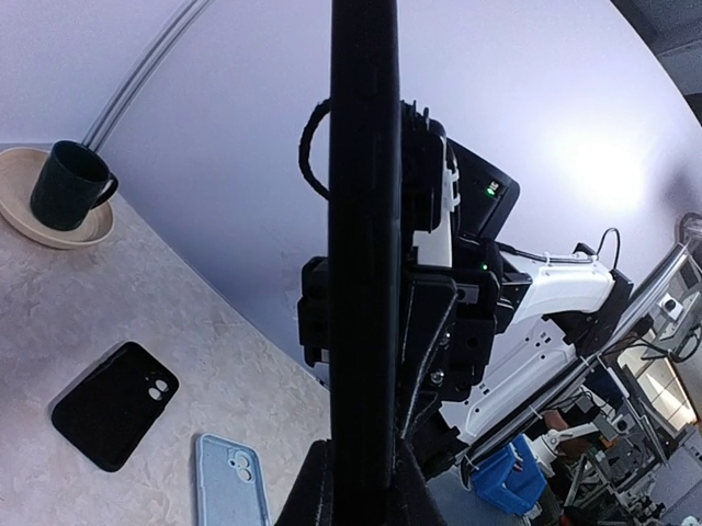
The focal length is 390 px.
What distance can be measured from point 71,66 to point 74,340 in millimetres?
437

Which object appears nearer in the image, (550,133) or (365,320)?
(365,320)

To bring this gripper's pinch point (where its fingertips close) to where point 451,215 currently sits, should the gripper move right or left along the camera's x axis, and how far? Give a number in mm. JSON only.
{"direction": "right", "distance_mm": 46}

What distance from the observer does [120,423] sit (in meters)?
0.29

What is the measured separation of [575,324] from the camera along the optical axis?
0.44 meters

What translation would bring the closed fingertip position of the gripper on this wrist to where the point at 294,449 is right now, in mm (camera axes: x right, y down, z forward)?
(-75, 187, 359)

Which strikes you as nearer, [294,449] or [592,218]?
[294,449]

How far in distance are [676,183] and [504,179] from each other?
69.0 cm

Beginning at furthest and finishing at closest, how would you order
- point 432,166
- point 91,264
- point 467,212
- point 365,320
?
point 91,264
point 467,212
point 432,166
point 365,320

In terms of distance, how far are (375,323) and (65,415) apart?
326 mm

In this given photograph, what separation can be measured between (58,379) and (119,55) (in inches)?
21.66

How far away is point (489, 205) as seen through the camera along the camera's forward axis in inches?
9.47

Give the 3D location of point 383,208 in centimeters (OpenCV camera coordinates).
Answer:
(0.5, -0.9, 6.1)

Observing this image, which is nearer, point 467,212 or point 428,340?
point 428,340

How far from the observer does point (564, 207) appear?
631 mm

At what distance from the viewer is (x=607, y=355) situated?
662 mm

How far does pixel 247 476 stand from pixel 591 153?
74.2 cm

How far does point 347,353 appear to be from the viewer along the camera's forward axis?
6.4 cm

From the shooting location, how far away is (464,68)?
587 mm

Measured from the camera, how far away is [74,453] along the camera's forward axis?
23.0cm

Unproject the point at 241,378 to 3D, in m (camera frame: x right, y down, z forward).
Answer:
(-0.148, 0.155, 0.493)

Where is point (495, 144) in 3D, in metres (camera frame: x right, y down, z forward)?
(0.246, -0.206, 0.615)

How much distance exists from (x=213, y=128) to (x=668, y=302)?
972 millimetres

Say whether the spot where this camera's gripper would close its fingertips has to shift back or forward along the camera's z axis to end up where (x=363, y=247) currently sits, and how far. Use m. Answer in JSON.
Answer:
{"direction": "back", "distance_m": 0.033}

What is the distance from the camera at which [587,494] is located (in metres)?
2.78

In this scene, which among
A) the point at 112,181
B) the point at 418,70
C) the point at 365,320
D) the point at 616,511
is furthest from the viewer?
the point at 616,511

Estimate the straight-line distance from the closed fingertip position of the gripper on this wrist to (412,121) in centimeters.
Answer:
11.5
